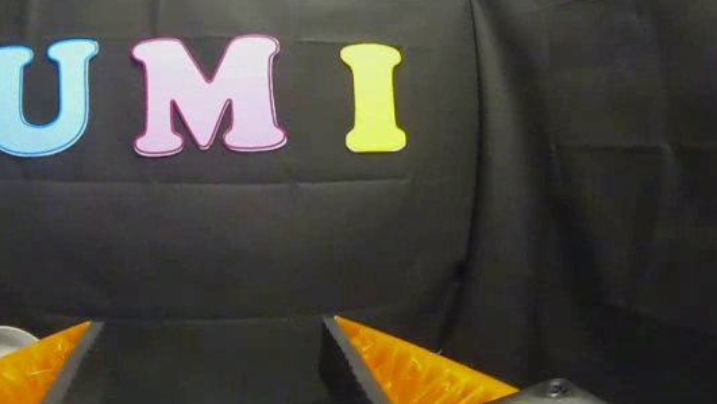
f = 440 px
The point at 577,37 is how far from the camera (cm)? No need to be exact. Answer: Judging by eye, the point at 577,37 is 95 centimetres from the camera.
What is the distance between the camera and the point at 498,170 (cm)? No need to be exact. Answer: The camera is separated from the point at 498,170 by 118 centimetres.
Checking: how far is the point at 138,119 from my camera right now (cm)? No need to be exact. Answer: From where the picture was taken, the point at 138,119 is about 90 centimetres away.
